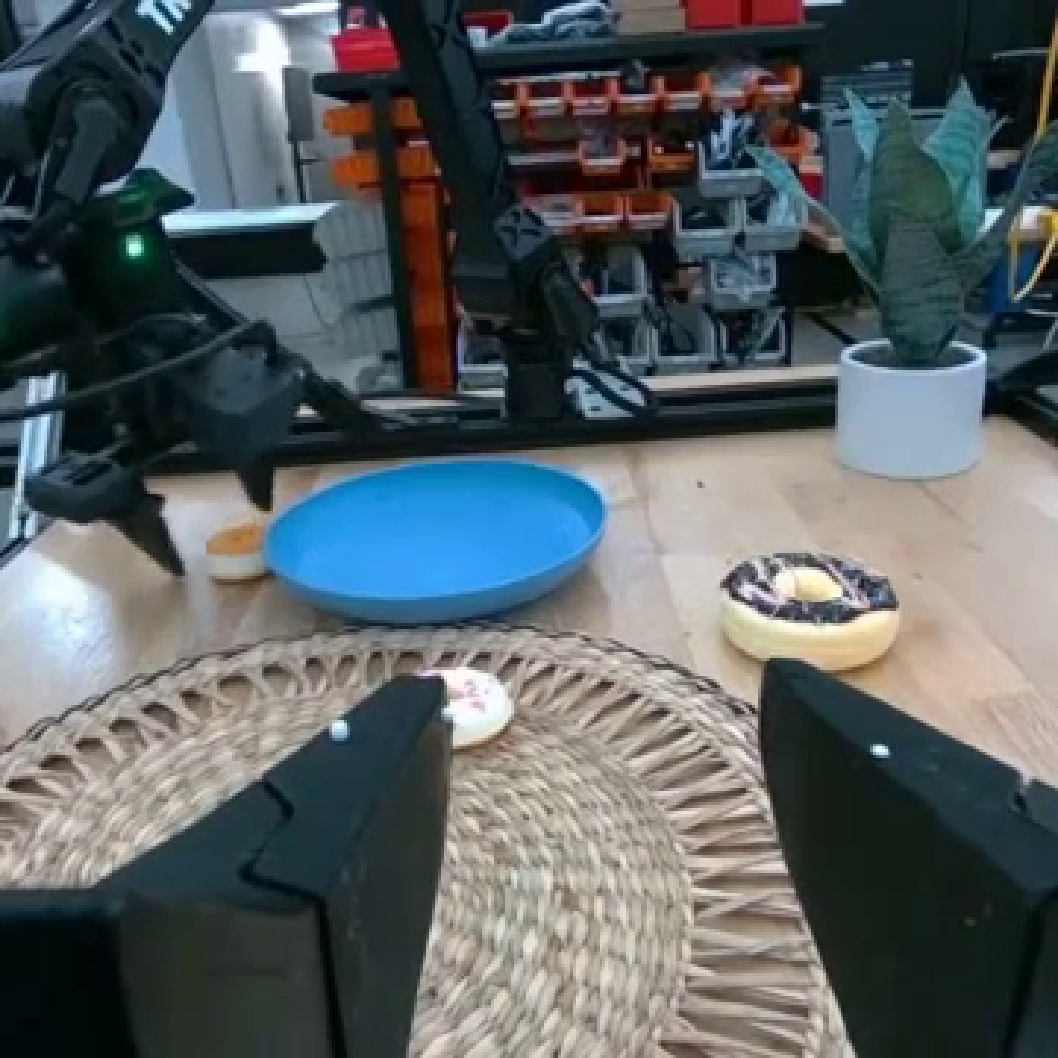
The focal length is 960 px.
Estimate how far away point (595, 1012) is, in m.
0.270
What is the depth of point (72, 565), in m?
0.600
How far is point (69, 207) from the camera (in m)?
0.443
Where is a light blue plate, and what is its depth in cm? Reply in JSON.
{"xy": [436, 542], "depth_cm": 58.6}
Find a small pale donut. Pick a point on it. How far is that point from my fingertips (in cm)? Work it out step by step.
Where the fingertips would meet: at (615, 708), depth ≈ 10.9 cm
Small pale donut: at (809, 606), depth ≈ 42.8 cm
Forward = object depth − fingertip depth = 42.8 − 10.9 = 31.9 cm
Right of the fingertips ≈ 11.8 cm
Down from the fingertips ≈ 0.9 cm
Distance = √(forward² + right² + down²) = √(31.9² + 11.8² + 0.9²) = 34.0 cm
